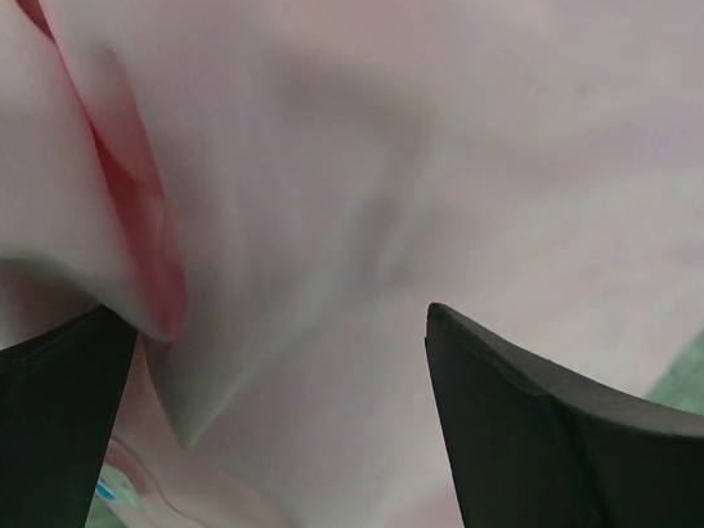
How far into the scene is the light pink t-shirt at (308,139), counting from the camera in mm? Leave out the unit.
162

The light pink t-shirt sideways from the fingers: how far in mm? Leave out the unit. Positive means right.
+8

